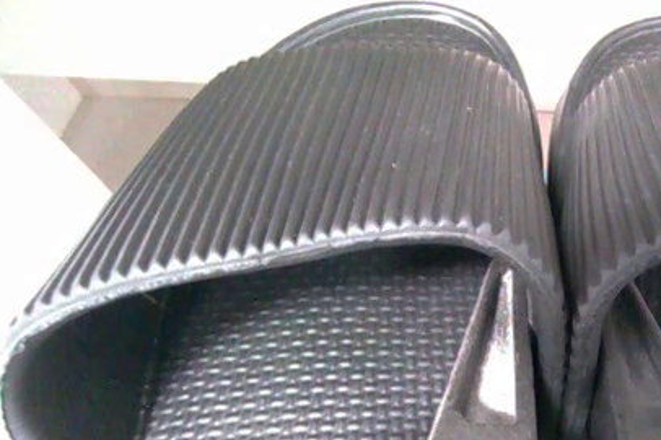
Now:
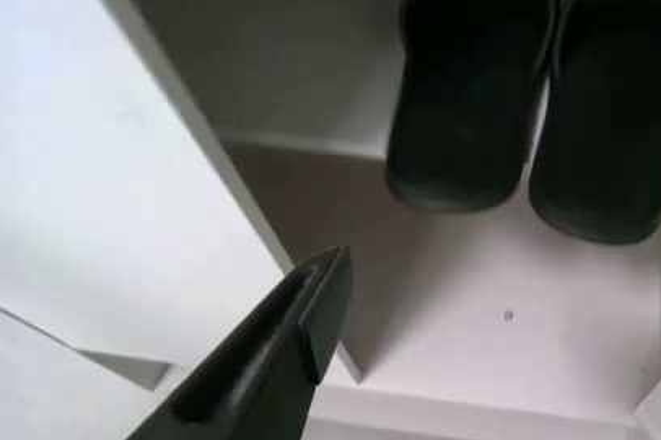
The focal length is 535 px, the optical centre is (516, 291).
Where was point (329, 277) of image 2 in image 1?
on the gripper
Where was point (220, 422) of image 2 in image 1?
on the gripper
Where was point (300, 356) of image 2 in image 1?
on the gripper
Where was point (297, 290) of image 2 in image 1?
on the gripper
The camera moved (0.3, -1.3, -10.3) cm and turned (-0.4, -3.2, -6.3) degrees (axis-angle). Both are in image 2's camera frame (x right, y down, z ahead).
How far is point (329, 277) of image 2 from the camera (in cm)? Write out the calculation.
In image 1: it moves with the camera, so can't triangulate
Depth by eye ≈ 11.0 cm
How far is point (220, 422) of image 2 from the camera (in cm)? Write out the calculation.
In image 1: it moves with the camera, so can't triangulate
Depth by eye ≈ 7.5 cm
